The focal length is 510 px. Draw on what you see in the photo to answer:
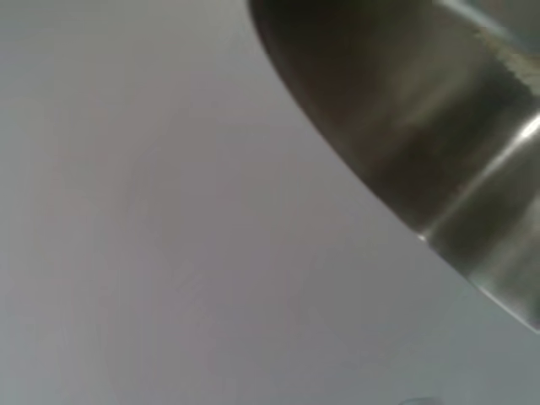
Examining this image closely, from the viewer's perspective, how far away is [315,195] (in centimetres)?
40.9

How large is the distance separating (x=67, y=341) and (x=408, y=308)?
25.8cm

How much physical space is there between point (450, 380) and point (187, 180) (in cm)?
24.0

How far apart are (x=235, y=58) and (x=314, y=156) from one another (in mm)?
105

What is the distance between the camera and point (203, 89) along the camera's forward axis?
42.6cm

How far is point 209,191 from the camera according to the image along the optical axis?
1.358 feet

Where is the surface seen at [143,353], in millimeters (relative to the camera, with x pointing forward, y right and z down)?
(393, -91, 113)

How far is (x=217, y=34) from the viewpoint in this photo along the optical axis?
1.417 feet

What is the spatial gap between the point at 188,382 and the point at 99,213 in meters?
0.15

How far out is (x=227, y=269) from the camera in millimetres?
406

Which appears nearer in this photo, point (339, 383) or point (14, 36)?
point (339, 383)

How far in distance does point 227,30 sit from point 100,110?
12.6cm

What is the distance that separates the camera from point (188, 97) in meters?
0.43

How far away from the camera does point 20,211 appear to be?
16.75 inches

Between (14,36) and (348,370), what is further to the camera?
(14,36)

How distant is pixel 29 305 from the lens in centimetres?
41.0

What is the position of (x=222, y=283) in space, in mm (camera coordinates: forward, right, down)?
(404, -33, 62)

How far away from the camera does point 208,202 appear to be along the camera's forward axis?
0.41 meters

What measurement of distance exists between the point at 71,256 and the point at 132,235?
0.05 m

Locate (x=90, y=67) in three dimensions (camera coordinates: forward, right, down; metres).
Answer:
(0.449, -0.150, -0.119)
